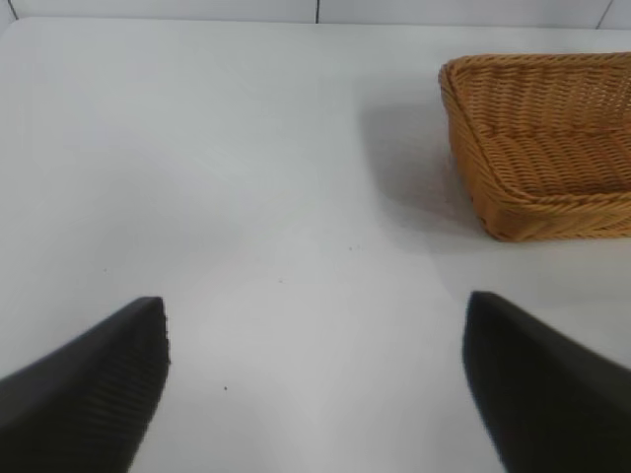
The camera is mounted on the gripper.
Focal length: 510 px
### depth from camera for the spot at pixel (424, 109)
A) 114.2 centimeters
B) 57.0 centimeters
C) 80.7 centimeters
B

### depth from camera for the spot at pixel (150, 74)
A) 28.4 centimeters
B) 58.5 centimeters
B

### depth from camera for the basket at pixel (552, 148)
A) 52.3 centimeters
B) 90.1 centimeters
A

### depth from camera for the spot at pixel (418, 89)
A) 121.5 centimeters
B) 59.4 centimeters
B

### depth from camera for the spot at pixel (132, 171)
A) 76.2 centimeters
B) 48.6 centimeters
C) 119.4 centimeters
B

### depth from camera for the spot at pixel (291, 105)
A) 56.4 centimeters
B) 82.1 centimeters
A

